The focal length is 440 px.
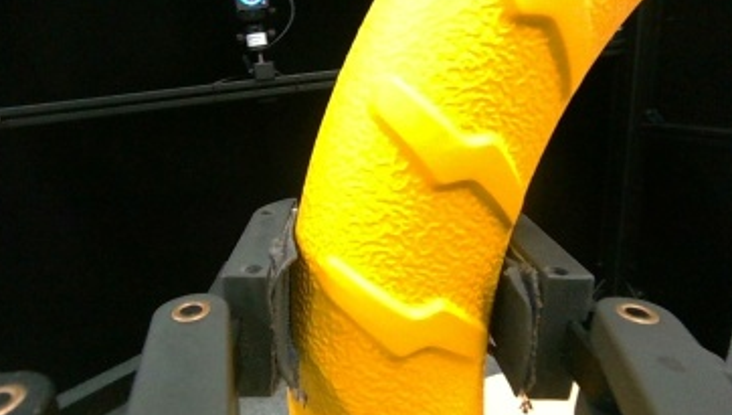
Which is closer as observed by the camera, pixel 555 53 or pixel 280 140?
pixel 555 53

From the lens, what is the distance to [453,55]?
7.1 cm

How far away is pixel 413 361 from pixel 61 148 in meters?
1.046

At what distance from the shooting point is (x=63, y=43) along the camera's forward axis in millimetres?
855

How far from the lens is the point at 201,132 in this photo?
0.989m

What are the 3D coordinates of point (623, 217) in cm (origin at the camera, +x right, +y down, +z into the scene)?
(74.9, 3.0, 130.2)

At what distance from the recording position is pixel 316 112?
1.082 meters

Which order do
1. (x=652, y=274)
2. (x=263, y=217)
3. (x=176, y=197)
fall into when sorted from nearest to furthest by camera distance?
1. (x=263, y=217)
2. (x=176, y=197)
3. (x=652, y=274)

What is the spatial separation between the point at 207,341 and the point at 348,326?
26 mm

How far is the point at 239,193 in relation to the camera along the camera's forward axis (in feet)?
3.503

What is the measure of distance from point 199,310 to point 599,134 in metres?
1.458

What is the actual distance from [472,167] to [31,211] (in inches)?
43.33

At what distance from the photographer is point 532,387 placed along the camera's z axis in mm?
81

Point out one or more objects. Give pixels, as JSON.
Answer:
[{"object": "yellow ring", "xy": [407, 231]}]

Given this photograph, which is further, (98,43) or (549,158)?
(549,158)

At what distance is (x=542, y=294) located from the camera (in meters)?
0.077

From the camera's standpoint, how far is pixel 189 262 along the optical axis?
1061 mm

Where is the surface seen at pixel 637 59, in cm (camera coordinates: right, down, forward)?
(72.1, -39.2, 119.0)
